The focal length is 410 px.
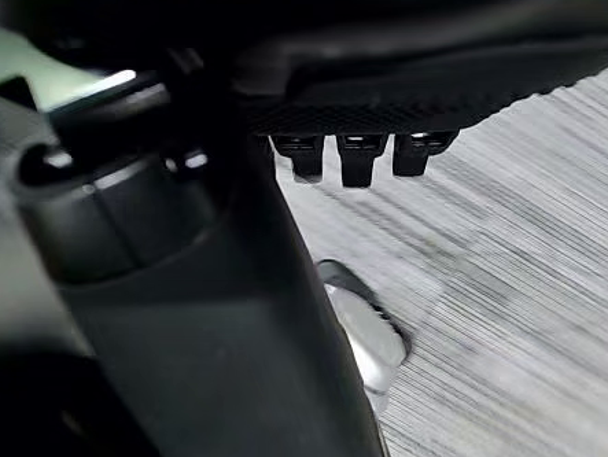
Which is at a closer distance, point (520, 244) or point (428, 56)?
point (428, 56)

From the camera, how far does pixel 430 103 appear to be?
80mm

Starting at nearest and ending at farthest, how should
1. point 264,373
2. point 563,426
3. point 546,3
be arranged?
1. point 546,3
2. point 264,373
3. point 563,426

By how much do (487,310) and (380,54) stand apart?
0.62 m

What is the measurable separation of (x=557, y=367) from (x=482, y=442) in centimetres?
16.2

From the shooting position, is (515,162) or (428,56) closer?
(428,56)

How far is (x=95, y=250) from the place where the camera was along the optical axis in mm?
60

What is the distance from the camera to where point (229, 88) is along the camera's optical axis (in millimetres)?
67

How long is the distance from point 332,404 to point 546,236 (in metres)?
0.62

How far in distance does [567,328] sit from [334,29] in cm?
68.4

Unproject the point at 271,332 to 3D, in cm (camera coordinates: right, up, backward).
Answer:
(-0.6, -1.9, -7.4)

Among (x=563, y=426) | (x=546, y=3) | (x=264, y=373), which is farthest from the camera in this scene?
(x=563, y=426)

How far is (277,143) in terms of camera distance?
114 mm

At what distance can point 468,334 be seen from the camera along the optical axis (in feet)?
1.96

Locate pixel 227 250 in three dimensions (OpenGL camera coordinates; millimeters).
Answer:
(-11, -3, -63)

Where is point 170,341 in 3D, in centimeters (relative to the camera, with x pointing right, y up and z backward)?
(-2.2, -1.9, -7.0)

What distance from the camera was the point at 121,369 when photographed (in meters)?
0.07

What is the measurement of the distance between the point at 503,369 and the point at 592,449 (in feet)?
0.62

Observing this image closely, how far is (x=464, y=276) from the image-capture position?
0.60 metres

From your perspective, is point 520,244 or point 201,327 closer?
point 201,327

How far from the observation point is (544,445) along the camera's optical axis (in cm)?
58.6

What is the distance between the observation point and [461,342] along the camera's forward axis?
1.962ft
